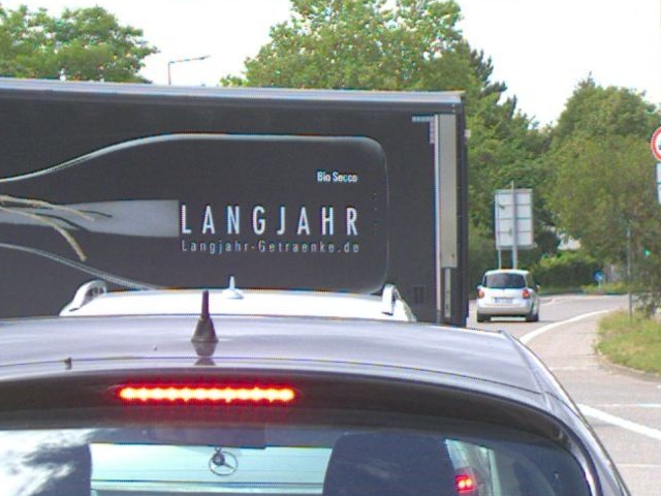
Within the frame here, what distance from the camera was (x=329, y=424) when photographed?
4950mm

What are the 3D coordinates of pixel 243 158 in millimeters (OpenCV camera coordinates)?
(-872, -891, 35520)

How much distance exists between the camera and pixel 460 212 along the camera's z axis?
122ft

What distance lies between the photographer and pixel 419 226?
36.6 meters

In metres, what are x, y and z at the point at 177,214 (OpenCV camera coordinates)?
(-1.52, -0.33, 35.10)

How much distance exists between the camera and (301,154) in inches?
1411

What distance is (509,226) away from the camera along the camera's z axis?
122 feet

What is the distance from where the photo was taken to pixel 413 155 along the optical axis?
3668 centimetres

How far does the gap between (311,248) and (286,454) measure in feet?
102

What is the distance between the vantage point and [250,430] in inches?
206

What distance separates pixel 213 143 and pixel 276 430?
1187 inches

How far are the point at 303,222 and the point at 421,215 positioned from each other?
1450mm

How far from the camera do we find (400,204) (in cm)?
3641

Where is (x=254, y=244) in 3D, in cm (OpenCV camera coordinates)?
(-76, -4, 3559)

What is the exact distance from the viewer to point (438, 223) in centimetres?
3674
